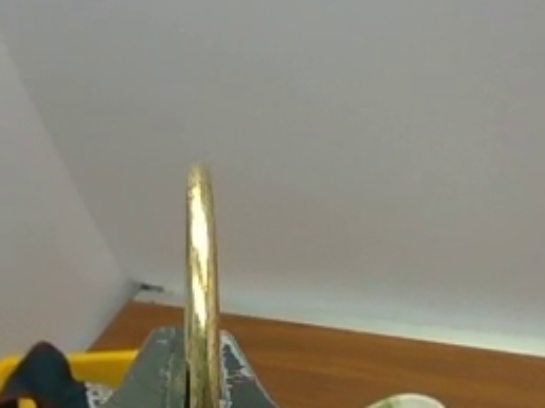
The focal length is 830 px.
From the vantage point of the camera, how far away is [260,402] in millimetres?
105

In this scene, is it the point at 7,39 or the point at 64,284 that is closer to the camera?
the point at 7,39

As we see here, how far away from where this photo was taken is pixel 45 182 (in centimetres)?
100.9

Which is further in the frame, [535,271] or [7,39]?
[7,39]

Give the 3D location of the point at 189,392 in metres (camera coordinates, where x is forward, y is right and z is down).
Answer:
(0.115, -0.012, 0.026)

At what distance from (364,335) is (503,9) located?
15.16 inches

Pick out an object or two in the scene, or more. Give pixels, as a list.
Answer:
- gold hook [199,277]

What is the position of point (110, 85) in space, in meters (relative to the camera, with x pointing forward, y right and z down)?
(0.906, -0.178, -0.129)

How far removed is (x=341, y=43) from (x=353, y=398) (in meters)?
0.343

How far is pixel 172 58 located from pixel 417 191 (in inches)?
10.84

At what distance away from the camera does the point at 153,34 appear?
831 mm

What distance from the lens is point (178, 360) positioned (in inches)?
4.84

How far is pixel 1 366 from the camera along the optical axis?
0.950 metres

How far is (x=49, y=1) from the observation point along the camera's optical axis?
868mm

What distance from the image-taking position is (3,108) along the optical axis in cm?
95.1

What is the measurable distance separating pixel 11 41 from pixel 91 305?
357 mm

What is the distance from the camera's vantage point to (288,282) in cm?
97.1
